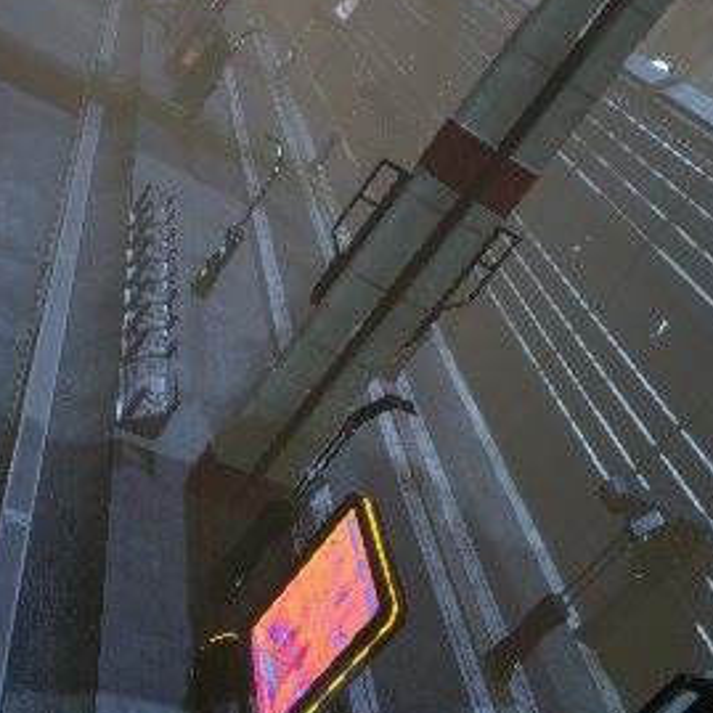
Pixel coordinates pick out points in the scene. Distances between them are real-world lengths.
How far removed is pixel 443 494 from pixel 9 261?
14532mm

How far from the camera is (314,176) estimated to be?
43652mm

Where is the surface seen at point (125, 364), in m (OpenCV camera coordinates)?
(-5.86, 0.05, 21.70)

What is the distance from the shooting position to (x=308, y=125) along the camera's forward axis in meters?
51.1

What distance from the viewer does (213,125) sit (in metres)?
40.3

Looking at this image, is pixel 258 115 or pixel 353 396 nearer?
pixel 353 396

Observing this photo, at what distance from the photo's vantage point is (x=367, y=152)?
50.9 m

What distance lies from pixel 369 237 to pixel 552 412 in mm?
14945

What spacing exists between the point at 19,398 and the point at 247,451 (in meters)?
5.57

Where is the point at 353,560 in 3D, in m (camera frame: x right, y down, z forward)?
(-0.09, 4.74, 21.62)

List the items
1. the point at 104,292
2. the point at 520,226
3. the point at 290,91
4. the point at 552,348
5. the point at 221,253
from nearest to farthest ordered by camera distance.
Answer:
1. the point at 104,292
2. the point at 221,253
3. the point at 552,348
4. the point at 520,226
5. the point at 290,91

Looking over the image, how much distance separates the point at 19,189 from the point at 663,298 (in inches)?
838

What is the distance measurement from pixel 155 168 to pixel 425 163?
18990mm

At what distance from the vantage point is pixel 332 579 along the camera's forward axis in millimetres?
20636

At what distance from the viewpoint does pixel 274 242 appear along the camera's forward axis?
33689mm

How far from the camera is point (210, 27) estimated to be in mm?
38853

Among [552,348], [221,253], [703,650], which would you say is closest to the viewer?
[703,650]

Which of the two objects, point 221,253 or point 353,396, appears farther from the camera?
point 221,253

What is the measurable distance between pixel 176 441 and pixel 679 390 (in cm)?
1486

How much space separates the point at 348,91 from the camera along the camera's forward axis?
57.4m

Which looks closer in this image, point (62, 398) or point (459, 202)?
point (459, 202)

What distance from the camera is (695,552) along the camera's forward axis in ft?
78.1

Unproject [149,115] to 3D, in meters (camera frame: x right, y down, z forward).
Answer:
(-9.19, -10.78, 36.21)
